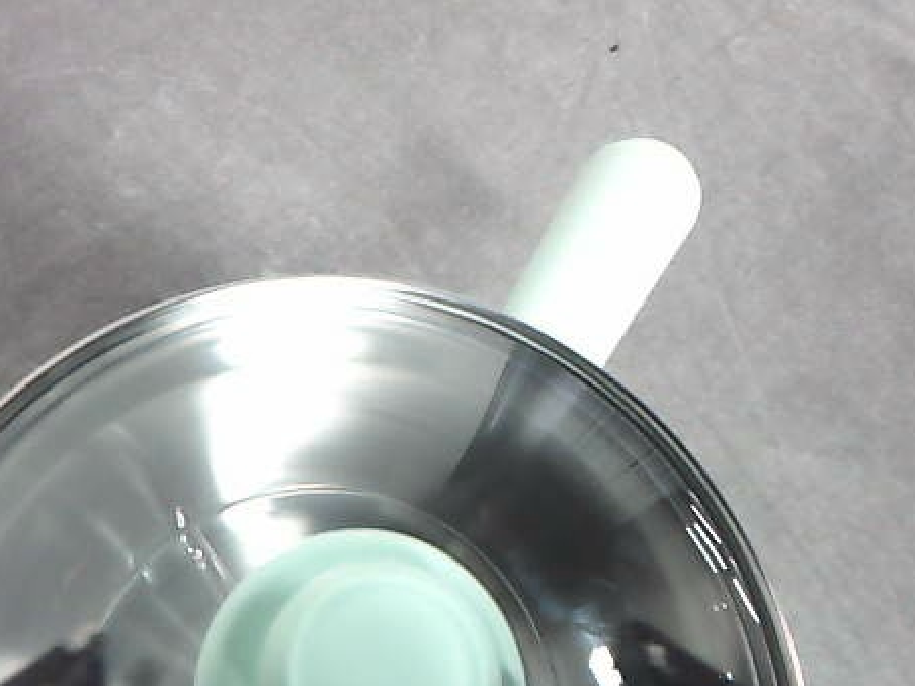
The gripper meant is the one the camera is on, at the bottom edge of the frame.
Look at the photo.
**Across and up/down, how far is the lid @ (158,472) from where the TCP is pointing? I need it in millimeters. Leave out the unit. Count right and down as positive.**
[-40, -2]

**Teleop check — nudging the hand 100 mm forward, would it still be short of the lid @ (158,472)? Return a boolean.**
false

